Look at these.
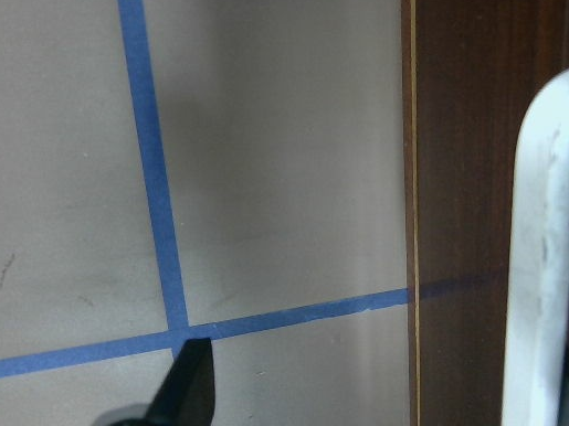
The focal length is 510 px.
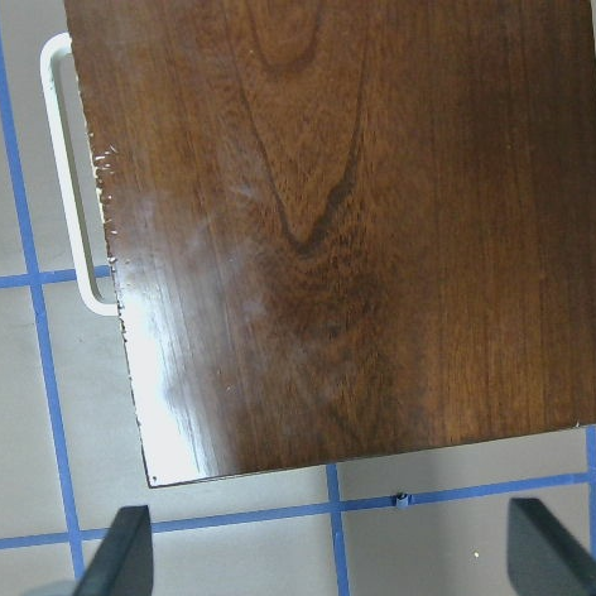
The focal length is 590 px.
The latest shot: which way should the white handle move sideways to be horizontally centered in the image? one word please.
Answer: Right.
